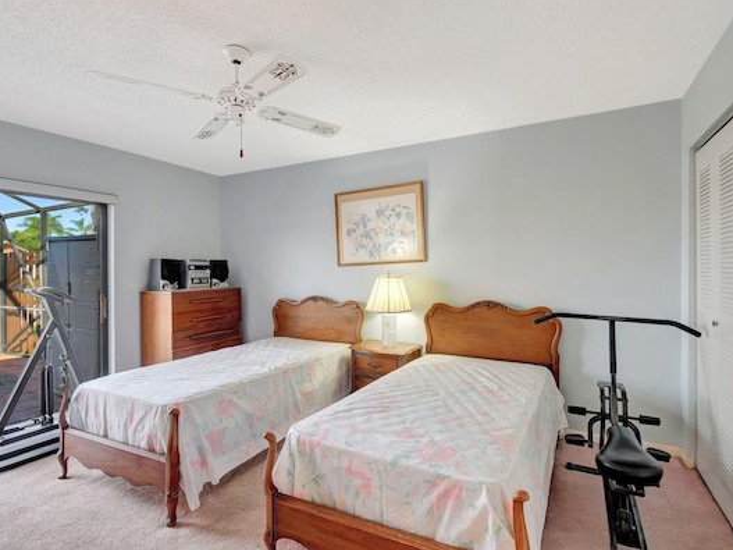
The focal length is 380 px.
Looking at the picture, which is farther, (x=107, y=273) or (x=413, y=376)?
(x=107, y=273)

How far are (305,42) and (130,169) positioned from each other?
9.10 ft

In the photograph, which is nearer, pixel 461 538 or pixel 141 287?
pixel 461 538

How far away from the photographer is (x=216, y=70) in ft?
7.17

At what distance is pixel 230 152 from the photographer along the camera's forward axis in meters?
3.76

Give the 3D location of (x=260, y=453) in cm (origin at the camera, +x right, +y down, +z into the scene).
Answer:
(-80, 136, 289)

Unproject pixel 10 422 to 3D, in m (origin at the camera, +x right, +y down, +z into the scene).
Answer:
(-2.99, 1.23, 3.18)

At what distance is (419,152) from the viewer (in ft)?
11.6

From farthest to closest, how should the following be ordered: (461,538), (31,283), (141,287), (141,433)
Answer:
(141,287) > (31,283) > (141,433) > (461,538)

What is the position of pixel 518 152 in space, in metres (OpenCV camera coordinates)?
(1.27, -1.03, 3.13)

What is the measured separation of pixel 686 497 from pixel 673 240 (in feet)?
5.42

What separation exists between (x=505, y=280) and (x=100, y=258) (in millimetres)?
3795

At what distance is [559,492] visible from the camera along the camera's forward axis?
234 centimetres

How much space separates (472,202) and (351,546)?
2677 mm

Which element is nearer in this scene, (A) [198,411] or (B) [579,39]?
(B) [579,39]

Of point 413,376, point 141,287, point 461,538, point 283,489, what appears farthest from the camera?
point 141,287

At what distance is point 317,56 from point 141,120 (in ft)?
5.74

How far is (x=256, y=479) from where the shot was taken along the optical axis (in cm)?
255

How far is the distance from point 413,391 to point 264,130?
2.41m

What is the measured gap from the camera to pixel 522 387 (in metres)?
2.38

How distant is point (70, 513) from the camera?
7.17 feet

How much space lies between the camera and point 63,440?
8.26 ft

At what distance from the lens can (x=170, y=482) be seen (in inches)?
81.1
